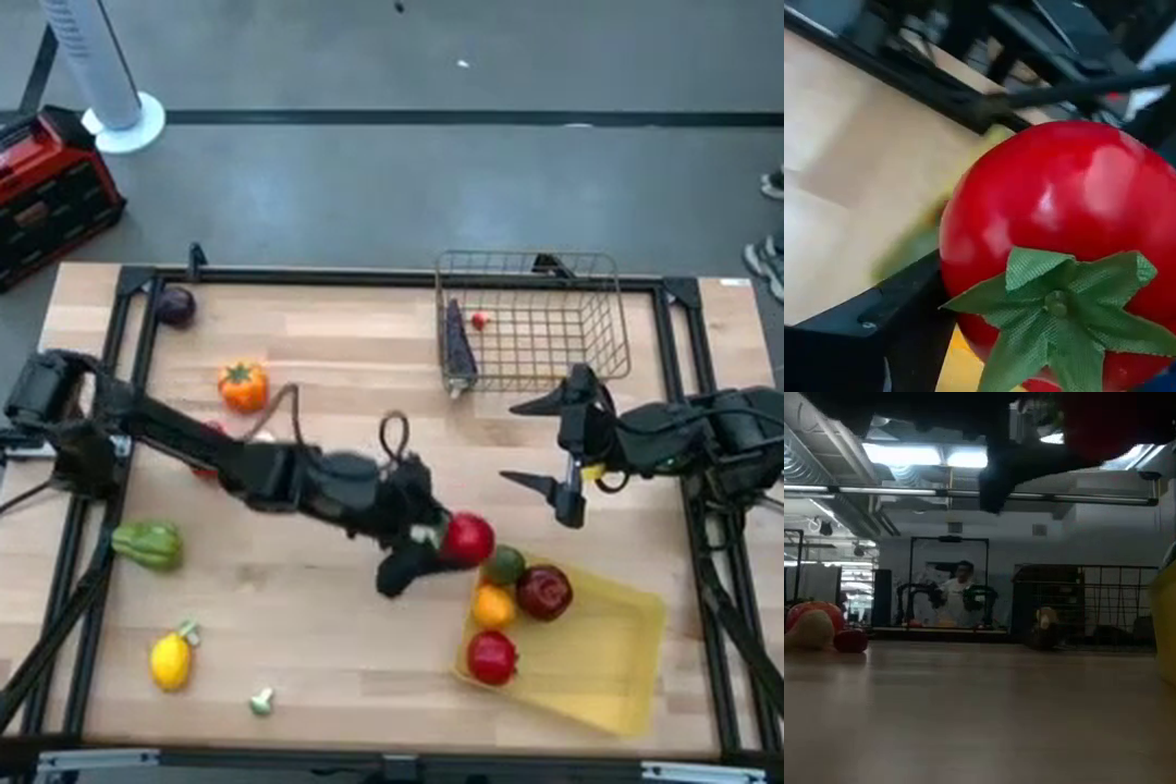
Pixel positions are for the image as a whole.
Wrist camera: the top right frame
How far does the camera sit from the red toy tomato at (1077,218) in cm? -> 6.7
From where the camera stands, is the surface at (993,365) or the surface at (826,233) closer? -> surface at (993,365)
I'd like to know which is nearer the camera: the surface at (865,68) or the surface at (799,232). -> surface at (799,232)
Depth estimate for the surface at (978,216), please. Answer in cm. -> 7.7
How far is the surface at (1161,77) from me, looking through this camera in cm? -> 40.0
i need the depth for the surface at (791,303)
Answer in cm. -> 23.5
